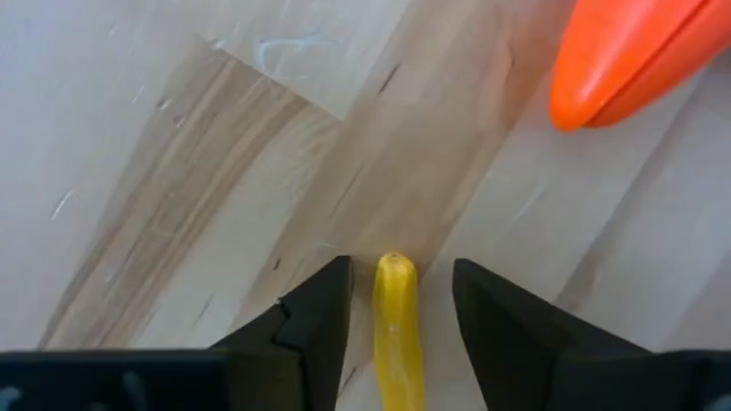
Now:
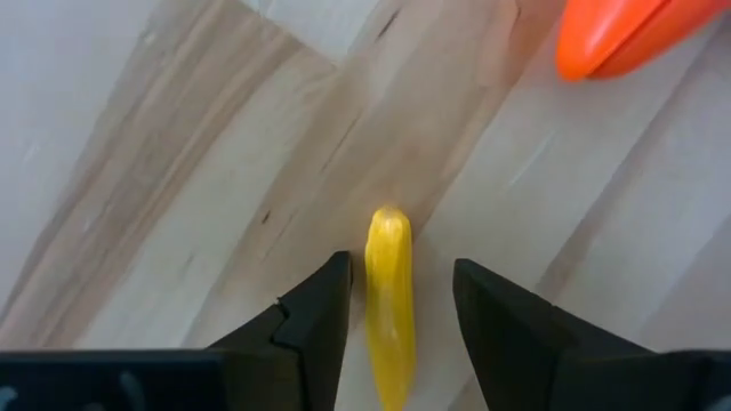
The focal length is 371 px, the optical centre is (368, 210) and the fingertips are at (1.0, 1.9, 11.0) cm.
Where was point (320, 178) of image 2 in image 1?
[327, 225]
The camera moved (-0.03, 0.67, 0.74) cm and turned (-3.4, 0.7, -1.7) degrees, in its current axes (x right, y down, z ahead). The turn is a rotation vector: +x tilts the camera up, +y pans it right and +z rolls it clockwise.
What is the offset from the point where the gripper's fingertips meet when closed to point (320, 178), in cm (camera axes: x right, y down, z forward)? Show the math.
Match in image 1: (327, 225)
Lens distortion: small
Without the rotation = (327, 225) rotated by (3.4, -0.7, 1.7) degrees = (322, 202)
Disparity in y = 202 - 178 = 24 px
Pixels from centre = 202 - 210 = -8 px
Depth = (focal length · move down - pixels from centre · move ahead) / disparity = (371 · 0.67 - (-8) · 0.74) / 24 = (248.57 - (-5.92)) / 24 = 254.49 / 24 = 10.6 cm
Right of the camera = (x - centre x) · depth / focal length = (320 - 368) · 10.6 / 371 = -1.4 cm
Down from the camera = (y - centre y) · depth / focal length = (178 - 210) · 10.6 / 371 = -0.9 cm
From the fingertips = (right, down, depth) - fingertips = (-1.4, -0.9, 10.6) - (1.0, 1.9, 11.0) = (-2.4, -2.8, -0.4) cm
Would closing now pinch that exact spot? no
